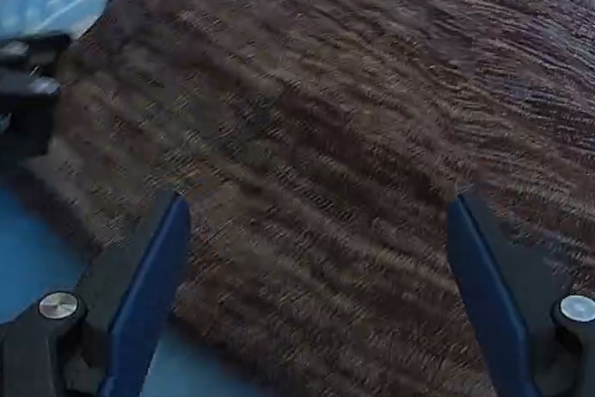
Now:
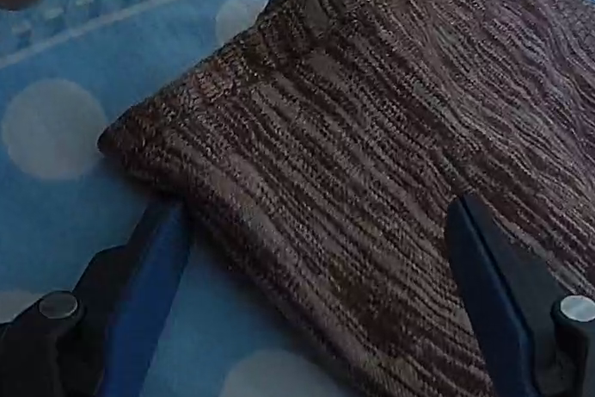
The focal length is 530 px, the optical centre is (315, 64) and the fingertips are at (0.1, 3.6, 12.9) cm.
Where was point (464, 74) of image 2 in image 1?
[284, 33]
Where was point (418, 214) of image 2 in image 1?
[220, 159]
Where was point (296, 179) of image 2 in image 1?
[108, 150]
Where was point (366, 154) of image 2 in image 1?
[172, 117]
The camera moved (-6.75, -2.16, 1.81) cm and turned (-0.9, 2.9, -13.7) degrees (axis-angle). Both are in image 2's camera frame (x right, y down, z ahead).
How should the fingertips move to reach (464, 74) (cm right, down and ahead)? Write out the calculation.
Match in image 1: (284, 33)
Lens distortion: small
Corrected for the turn = (284, 33) rotated by (0.9, -2.9, 13.7) degrees = (266, 15)
Disparity in x = 266 − 464 = -198 px
Pixels from centre = 266 − 315 = -49 px
Depth = (focal length × move right − pixels from centre × move ahead) / disparity = (530 × (-6.75) − (-49) × 1.81) / (-198) = (-3577.5 − (-88.69)) / (-198) = -3488.81 / (-198) = 17.6 cm
Right of the camera ≈ 5.1 cm
Down from the camera ≈ 0.4 cm
From the fingertips = (right, down, depth) − fingertips = (5.1, 0.4, 17.6) − (0.1, 3.6, 12.9) = (5.0, -3.2, 4.7) cm
Is that point where the fingertips would close? no
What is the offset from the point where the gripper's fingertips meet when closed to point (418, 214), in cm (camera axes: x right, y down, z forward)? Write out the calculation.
Match in image 1: (220, 159)
Lens distortion: small
Corrected for the turn = (220, 159) rotated by (0.9, -2.9, 13.7) degrees = (173, 123)
Disparity in x = 173 − 418 = -245 px
Pixels from centre = 173 − 315 = -142 px
Depth = (focal length × move right − pixels from centre × move ahead) / disparity = (530 × (-6.75) − (-142) × 1.81) / (-245) = (-3577.5 − (-257.02)) / (-245) = -3320.48 / (-245) = 13.6 cm
Right of the camera ≈ 2.8 cm
Down from the camera ≈ 4.0 cm
From the fingertips = (right, down, depth) − fingertips = (2.8, 4.0, 13.6) − (0.1, 3.6, 12.9) = (2.7, 0.4, 0.7) cm
Is that point where the fingertips would close? maybe
